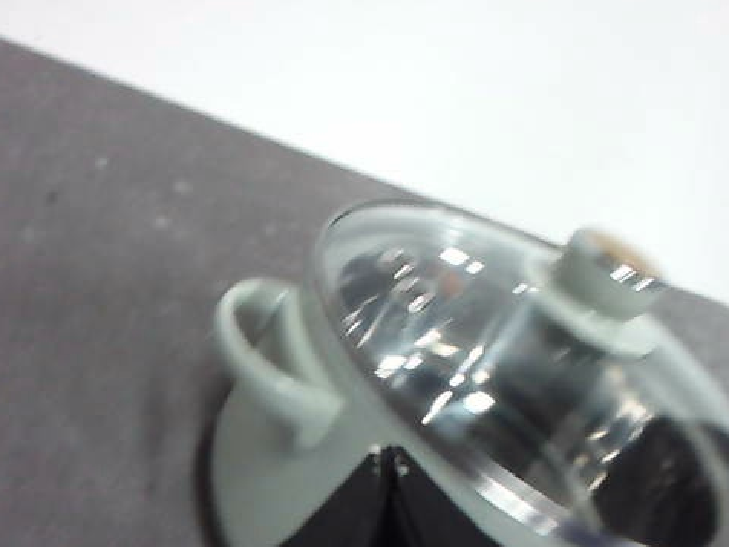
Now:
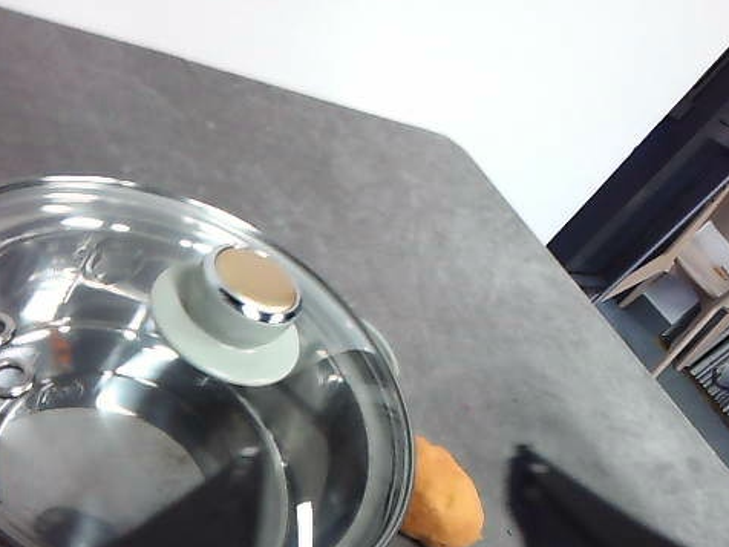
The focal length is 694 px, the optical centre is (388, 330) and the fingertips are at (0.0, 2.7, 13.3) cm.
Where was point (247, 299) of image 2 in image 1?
[619, 264]
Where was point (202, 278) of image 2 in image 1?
[574, 248]
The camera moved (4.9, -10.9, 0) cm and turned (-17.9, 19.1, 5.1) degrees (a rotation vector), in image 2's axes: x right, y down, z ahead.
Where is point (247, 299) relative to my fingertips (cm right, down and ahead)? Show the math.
Match in image 1: (619, 264)
Lens distortion: small
With the camera's turn undone = (619, 264) rotated by (17.9, -19.1, -5.1) degrees = (370, 28)
Disparity in y = 28 − 299 = -271 px
Pixels from centre = 28 − 330 = -302 px
Depth = (focal length × move down − pixels from centre × move ahead) / disparity = (694 × (-10.9) − (-302) × 0) / (-271) = (-7564.6 − 0) / (-271) = -7564.6 / (-271) = 27.9 cm
Right of the camera = (x − centre x) × depth / focal length = (247 − 388) × 27.9 / 694 = -5.7 cm
Down from the camera = (y − centre y) × depth / focal length = (299 − 330) × 27.9 / 694 = -1.2 cm
From the fingertips = (right, down, depth) − fingertips = (-5.7, -1.2, 27.9) − (0.0, 2.7, 13.3) = (-5.7, -3.9, 14.6) cm
Would the fingertips close on that exact spot? no
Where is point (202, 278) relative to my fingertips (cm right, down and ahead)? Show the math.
Match in image 1: (574, 248)
Lens distortion: small
With the camera's turn undone = (574, 248) rotated by (17.9, -19.1, -5.1) degrees = (324, 9)
Disparity in y = 9 − 278 = -269 px
Pixels from centre = 9 − 330 = -321 px
Depth = (focal length × move down − pixels from centre × move ahead) / disparity = (694 × (-10.9) − (-321) × 0) / (-269) = (-7564.6 − 0) / (-269) = -7564.6 / (-269) = 28.1 cm
Right of the camera = (x − centre x) × depth / focal length = (202 − 388) × 28.1 / 694 = -7.5 cm
Down from the camera = (y − centre y) × depth / focal length = (278 − 330) × 28.1 / 694 = -2.1 cm
From the fingertips = (right, down, depth) − fingertips = (-7.5, -2.1, 28.1) − (0.0, 2.7, 13.3) = (-7.5, -4.8, 14.8) cm
Would the fingertips close on that exact spot? no
